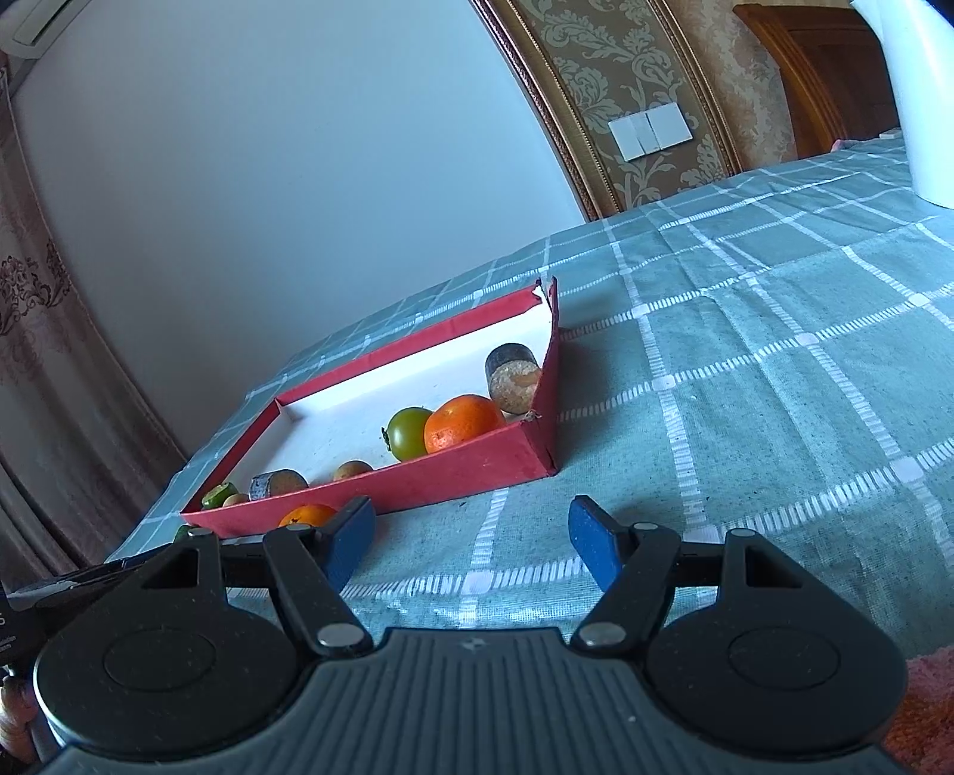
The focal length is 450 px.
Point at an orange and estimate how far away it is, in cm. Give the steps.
Location: (465, 418)
Opposite edges: (424, 434), (495, 405)
Apparent span = sqrt((495 - 424)^2 + (434 - 405)^2) = 77 px
Real span: about 4.1 cm
Distance = focal length * real span / apparent span = 450 * 4.1 / 77 = 24.0 cm
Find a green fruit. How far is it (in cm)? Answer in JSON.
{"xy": [405, 428], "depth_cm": 26.0}
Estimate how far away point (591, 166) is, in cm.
76.4
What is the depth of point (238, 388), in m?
1.038
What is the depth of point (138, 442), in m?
0.970
